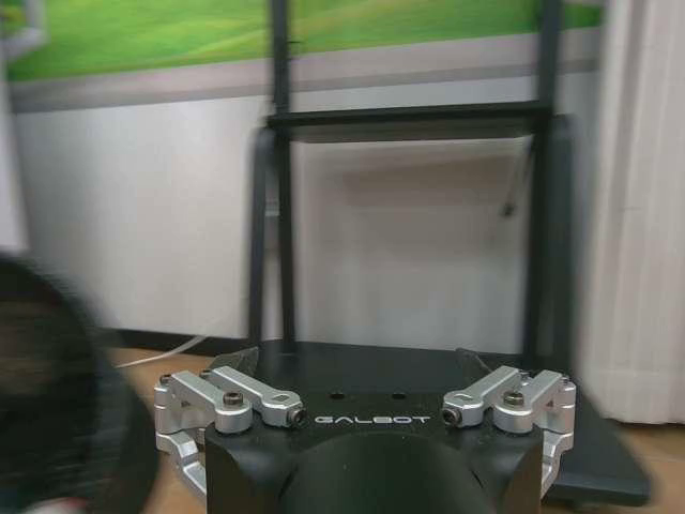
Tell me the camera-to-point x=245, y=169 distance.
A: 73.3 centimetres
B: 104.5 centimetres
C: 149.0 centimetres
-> B
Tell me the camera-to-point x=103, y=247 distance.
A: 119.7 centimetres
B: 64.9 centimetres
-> A
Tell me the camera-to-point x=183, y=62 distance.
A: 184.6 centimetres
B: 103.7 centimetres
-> B
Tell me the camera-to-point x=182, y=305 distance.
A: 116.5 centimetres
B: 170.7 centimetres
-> A
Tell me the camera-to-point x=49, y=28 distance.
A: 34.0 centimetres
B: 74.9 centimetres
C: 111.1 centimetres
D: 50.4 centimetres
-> C
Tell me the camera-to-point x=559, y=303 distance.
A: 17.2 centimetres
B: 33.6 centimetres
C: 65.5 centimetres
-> C
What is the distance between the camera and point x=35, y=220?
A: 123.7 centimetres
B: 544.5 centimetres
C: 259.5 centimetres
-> A
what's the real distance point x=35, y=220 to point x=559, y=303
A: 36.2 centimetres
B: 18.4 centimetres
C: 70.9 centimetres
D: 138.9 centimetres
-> D
